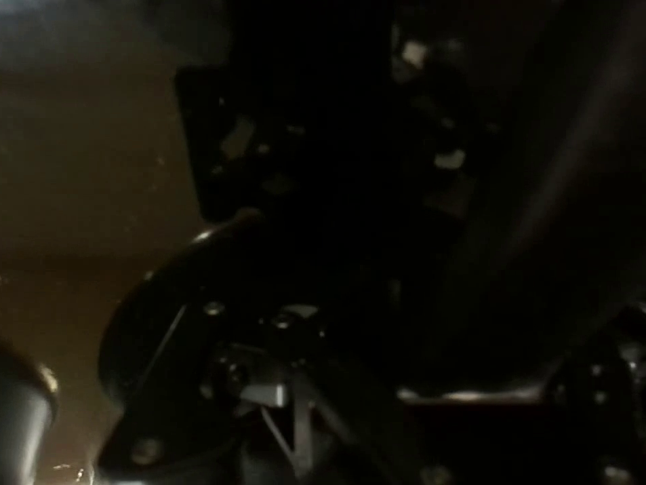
From where the camera stands, is pixel x=95, y=80 or pixel x=168, y=305 closer?
1) pixel x=168, y=305
2) pixel x=95, y=80
2
does the camera sit more than 3.9 cm from pixel x=378, y=441
1) No
2) Yes
2
Depth reading at pixel x=199, y=36?
1) 33.9 cm
2) 19.7 cm
3) 11.5 cm
4) 58.2 cm
3
